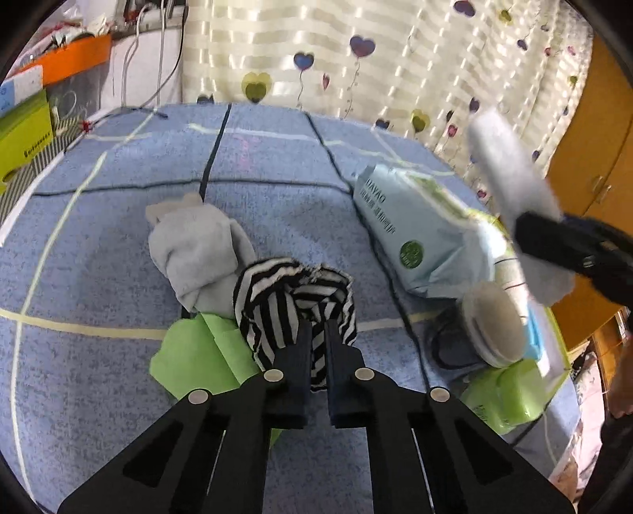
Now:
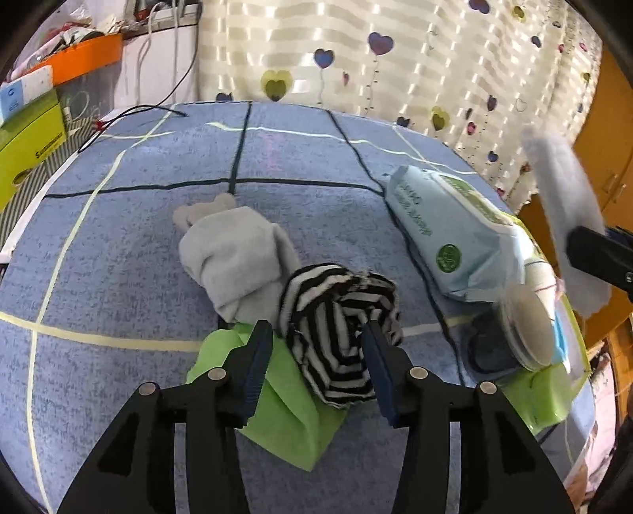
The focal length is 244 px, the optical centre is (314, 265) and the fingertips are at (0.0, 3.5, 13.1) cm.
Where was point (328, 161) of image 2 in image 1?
[300, 162]
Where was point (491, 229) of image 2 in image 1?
[455, 225]
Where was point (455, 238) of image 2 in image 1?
[418, 235]
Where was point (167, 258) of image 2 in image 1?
[140, 254]
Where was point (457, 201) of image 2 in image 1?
[421, 198]
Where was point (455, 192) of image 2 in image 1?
[420, 190]
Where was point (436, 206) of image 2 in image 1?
[400, 203]
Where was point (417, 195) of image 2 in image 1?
[382, 193]
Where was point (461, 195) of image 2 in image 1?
[426, 192]
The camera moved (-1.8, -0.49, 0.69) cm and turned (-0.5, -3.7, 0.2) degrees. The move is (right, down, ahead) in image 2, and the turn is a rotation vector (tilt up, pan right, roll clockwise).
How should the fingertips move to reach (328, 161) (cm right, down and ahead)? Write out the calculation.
In image 1: (300, 162)
Lens distortion: too large to triangulate
Estimated depth ~ 28.8 cm
Right of the camera ~ 1.7 cm
Down from the camera ~ -13.1 cm
Offset = (right, down, depth) - fingertips = (1.7, -13.1, 28.8) - (0.0, 3.5, 13.1) = (1.7, -16.6, 15.7) cm
Between the fingers? no
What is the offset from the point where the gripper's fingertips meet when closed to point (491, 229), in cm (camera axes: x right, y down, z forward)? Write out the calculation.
In image 1: (455, 225)
Lens distortion: too large to triangulate
Estimated depth ~ 15.2 cm
Right of the camera ~ 13.9 cm
Down from the camera ~ -2.8 cm
Offset = (right, down, depth) - fingertips = (13.9, -2.8, 15.2) - (0.0, 3.5, 13.1) = (13.9, -6.3, 2.1) cm
Between the fingers? no
